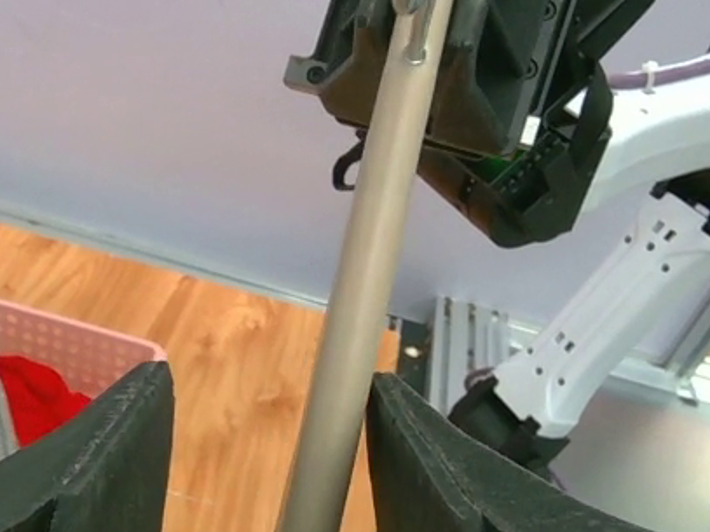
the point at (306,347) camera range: 82.0 centimeters
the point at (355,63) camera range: 18.9 centimeters
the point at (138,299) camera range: 81.2 centimeters
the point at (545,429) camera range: 58.4 centimeters
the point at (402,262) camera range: 93.8 centimeters
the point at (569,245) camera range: 89.5 centimeters
